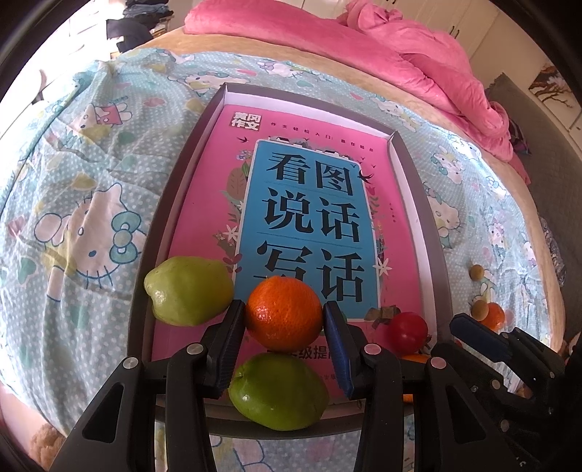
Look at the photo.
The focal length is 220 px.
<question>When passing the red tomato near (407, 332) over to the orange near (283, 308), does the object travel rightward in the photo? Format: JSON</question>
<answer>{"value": "no"}</answer>
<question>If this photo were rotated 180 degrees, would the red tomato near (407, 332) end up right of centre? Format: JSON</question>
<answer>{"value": "no"}</answer>
